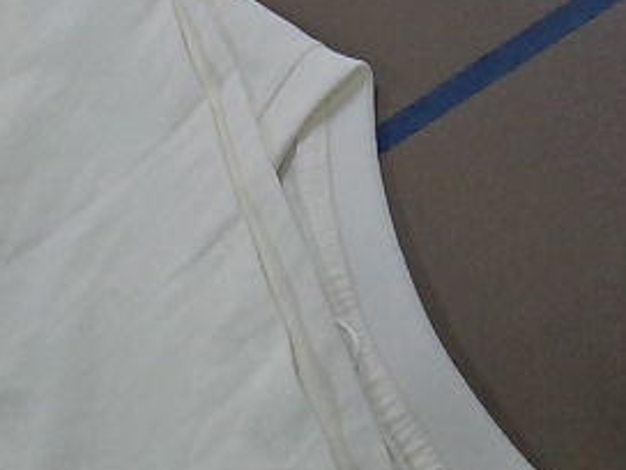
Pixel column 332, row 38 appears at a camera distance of 35.8 centimeters.
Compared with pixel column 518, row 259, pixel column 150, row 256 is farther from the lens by 7.2 centimeters.
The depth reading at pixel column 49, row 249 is 39.4 centimeters.
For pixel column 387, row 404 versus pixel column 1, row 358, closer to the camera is pixel column 387, row 404.
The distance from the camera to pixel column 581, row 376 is 26.9 centimeters.
